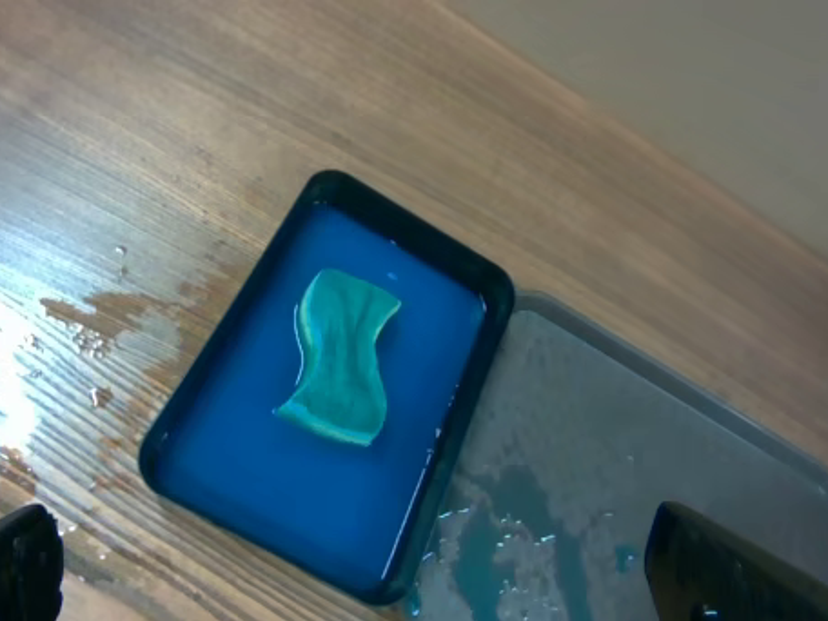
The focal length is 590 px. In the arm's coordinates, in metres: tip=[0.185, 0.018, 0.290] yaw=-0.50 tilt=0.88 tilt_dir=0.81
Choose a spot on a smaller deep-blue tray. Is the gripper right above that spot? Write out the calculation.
Smaller deep-blue tray: at (327, 500)
Spot straight below the gripper: (201, 558)
Error right in the image ≈ 0.078 m
Error up in the image ≈ 0.038 m
Image right, in the arm's axes = (cos(yaw), sin(yaw)) = (cos(-0.50), sin(-0.50)) = (0.878, -0.479)
Image up, in the arm's axes = (-sin(yaw), cos(yaw)) = (0.479, 0.878)
Move = error right * image right + error up * image up = 0.078 * (0.878, -0.479) + 0.038 * (0.479, 0.878) = (0.087, -0.004) m
New position = tip + move = (0.185, 0.018) + (0.087, -0.004) = (0.272, 0.014) m
Distance to move = sqrt(0.087^2 + (-0.004)^2) = 0.087 m
Lined up (within 0.02 m)? 0.087 >= 0.02, so no
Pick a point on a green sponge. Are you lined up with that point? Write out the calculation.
Green sponge: at (336, 405)
Spot straight below the gripper: (201, 558)
Error right in the image ≈ 0.076 m
Error up in the image ≈ 0.096 m
Image right, in the arm's axes = (cos(yaw), sin(yaw)) = (cos(-0.50), sin(-0.50)) = (0.878, -0.479)
Image up, in the arm's axes = (-sin(yaw), cos(yaw)) = (0.479, 0.878)
Move = error right * image right + error up * image up = 0.076 * (0.878, -0.479) + 0.096 * (0.479, 0.878) = (0.113, 0.048) m
New position = tip + move = (0.185, 0.018) + (0.113, 0.048) = (0.298, 0.066) m
Distance to move = sqrt(0.113^2 + 0.048^2) = 0.123 m
Lined up (within 0.02 m)? 0.123 >= 0.02, so no
